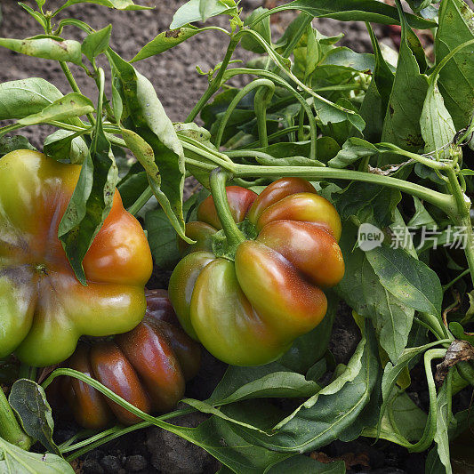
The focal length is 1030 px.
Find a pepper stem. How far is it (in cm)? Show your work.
Location: (225, 208)
Edge pixels: (214, 169), (232, 253)
Size in the image = √((232 − 214)² + (253 − 169)²) = 86 px
Physical size ≈ 3.8 cm
Depth = focal length × physical size / size in the image = 1030 × 3.8 / 86 = 45.5 cm
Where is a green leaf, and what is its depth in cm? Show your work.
Location: (152, 139)
Edge pixels: (111, 50), (186, 238)
Size in the image = √((186 − 111)² + (238 − 50)²) = 202 px
Physical size ≈ 8.2 cm
Depth = focal length × physical size / size in the image = 1030 × 8.2 / 202 = 41.8 cm
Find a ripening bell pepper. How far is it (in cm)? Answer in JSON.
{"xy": [39, 264], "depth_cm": 45.2}
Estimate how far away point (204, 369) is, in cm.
51.0
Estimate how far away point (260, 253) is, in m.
0.434
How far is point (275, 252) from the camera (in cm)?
43.8
